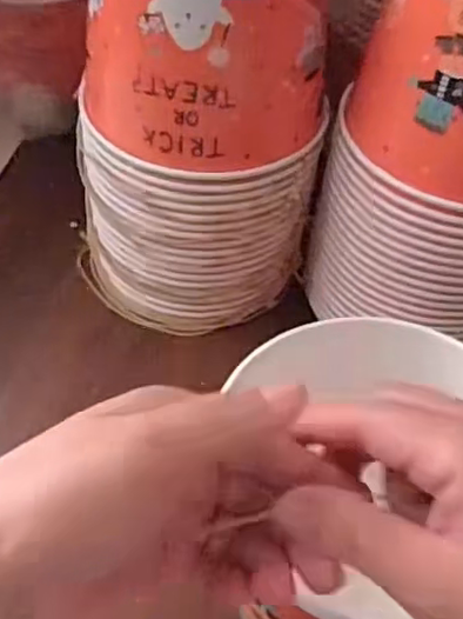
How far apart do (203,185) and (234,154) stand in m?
0.028

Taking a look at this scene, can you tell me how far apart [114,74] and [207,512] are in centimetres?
28.3

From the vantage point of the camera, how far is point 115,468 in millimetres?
200

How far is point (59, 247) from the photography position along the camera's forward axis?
580 mm

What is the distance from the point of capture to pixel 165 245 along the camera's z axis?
48.8cm

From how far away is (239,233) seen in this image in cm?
47.6

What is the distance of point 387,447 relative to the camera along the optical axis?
0.229 metres

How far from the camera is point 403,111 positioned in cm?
40.9

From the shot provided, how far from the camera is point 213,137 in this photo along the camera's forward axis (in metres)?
0.430

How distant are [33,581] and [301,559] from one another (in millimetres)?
87

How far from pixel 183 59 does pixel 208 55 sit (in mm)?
14

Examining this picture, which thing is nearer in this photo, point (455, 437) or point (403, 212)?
point (455, 437)

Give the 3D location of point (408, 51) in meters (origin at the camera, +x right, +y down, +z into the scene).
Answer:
(0.095, -0.139, 0.397)

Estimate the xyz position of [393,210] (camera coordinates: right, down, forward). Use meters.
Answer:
(0.101, -0.062, 0.460)

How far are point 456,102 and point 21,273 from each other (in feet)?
1.111

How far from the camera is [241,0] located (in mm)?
383

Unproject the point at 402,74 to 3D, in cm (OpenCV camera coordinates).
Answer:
(9.4, -12.9, 40.4)

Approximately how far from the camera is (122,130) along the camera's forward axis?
455mm

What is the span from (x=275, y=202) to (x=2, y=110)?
0.326m
